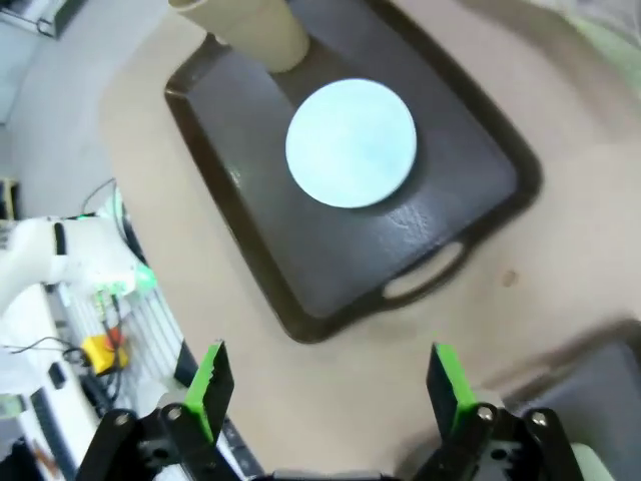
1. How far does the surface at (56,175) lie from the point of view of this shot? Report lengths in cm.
203.0 centimetres
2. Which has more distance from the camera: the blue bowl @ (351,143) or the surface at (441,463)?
the blue bowl @ (351,143)
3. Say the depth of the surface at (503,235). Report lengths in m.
0.302 metres
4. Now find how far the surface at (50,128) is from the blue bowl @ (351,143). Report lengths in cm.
291.8 centimetres
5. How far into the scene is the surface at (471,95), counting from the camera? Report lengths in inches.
11.7 inches
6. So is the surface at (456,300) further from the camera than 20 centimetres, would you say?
yes
